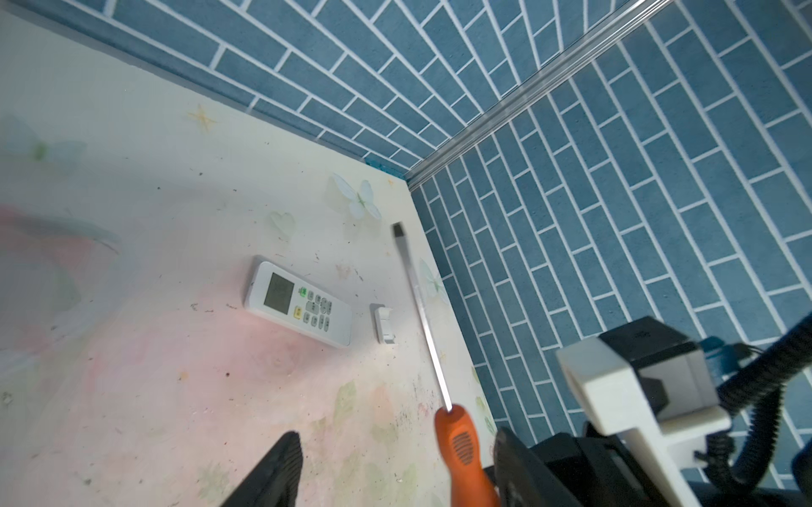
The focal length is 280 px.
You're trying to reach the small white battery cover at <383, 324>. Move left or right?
left
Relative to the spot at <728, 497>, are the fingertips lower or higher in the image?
higher
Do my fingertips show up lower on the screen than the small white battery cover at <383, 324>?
yep
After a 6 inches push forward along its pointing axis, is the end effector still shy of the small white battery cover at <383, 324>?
yep
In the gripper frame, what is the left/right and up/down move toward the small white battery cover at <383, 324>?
left 0.5 inches / down 6.7 inches
